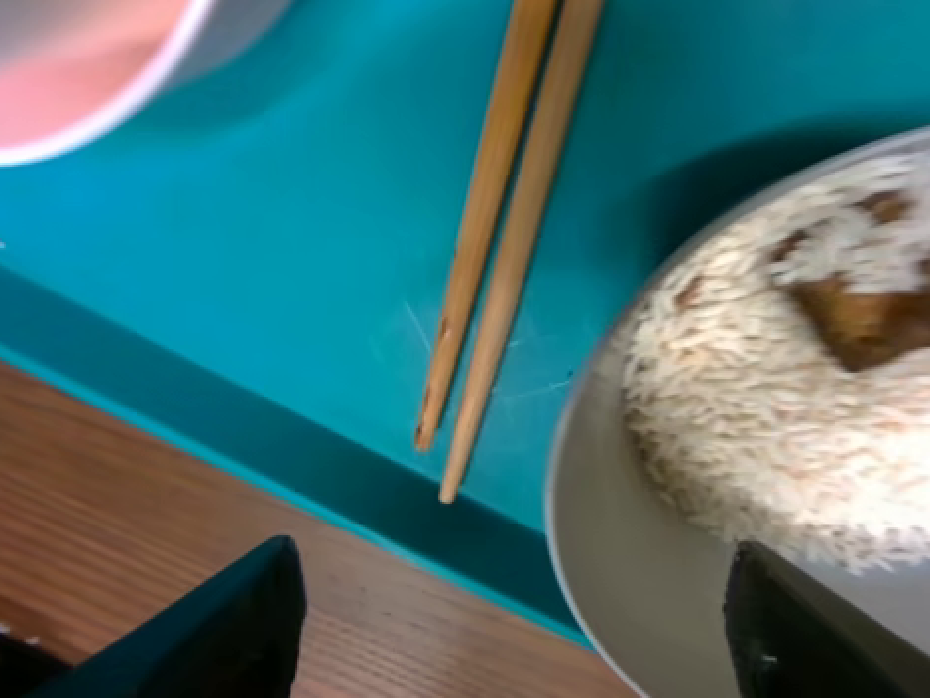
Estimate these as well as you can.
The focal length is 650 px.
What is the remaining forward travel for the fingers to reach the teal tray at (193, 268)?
About 0.072 m

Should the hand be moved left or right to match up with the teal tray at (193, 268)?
Left

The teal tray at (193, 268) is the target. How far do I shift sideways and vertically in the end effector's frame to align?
0.075 m left, 0.023 m up

